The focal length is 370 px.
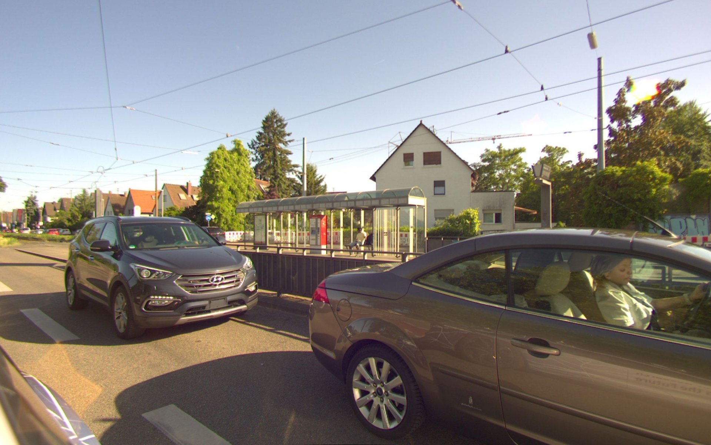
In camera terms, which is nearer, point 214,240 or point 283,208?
point 214,240

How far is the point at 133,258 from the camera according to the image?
5.09 m

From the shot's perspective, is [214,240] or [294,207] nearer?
[214,240]

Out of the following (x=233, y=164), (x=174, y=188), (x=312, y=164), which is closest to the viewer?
(x=233, y=164)

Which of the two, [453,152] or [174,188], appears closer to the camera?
[453,152]

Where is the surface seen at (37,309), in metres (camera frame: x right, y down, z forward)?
(-5.66, 1.56, 6.70)

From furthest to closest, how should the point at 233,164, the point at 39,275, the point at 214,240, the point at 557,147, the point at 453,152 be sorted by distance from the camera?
the point at 233,164 > the point at 557,147 > the point at 453,152 > the point at 39,275 > the point at 214,240

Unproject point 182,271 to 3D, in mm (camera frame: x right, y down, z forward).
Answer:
(-2190, 633, 4829)

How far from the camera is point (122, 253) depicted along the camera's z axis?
517cm

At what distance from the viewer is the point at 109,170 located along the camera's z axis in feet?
76.5

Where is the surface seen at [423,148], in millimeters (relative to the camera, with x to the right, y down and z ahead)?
(7191, -6957, 36279)

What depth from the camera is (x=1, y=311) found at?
6596 millimetres

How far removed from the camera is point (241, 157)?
163 ft

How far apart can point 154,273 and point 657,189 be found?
21950 millimetres

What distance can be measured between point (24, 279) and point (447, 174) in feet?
104

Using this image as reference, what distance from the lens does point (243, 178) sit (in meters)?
49.0

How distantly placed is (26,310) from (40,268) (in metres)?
9.74

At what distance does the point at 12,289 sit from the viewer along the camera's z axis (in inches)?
363

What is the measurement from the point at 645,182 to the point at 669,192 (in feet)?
5.02

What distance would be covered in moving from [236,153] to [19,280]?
134 ft

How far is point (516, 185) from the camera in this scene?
5905cm

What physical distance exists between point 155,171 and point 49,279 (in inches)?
2096

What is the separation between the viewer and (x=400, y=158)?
36923 millimetres
